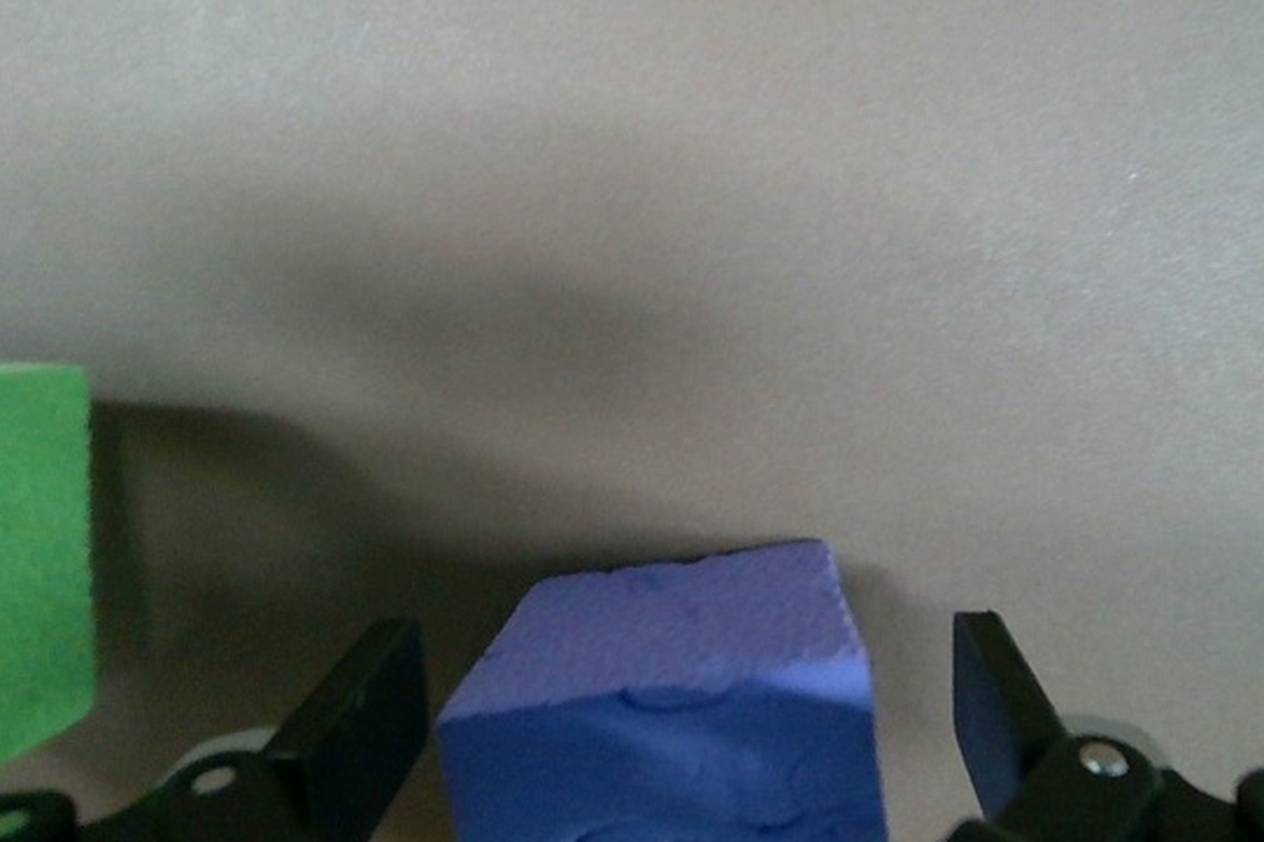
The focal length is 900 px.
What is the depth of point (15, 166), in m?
0.178
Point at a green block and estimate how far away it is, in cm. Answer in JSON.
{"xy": [43, 578], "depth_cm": 14.9}
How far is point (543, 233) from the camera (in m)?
0.177
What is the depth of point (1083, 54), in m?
0.175
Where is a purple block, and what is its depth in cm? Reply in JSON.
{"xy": [678, 726], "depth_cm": 11.8}
